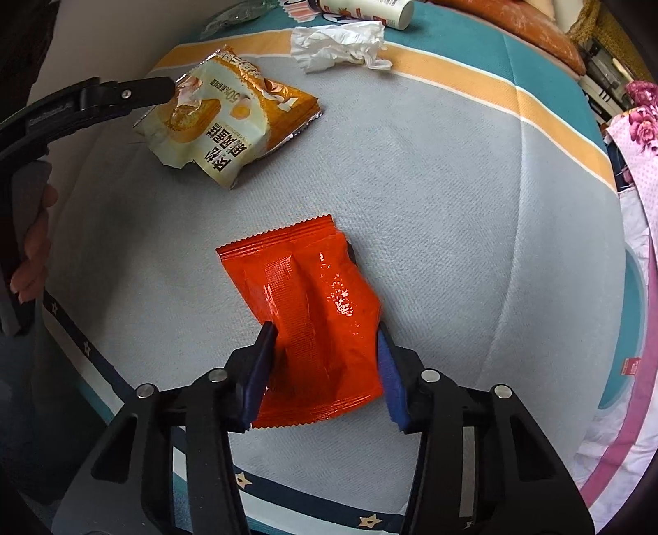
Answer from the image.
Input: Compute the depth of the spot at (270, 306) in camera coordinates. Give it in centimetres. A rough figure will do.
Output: 11
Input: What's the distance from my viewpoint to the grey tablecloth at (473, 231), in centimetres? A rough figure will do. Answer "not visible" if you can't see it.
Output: 13
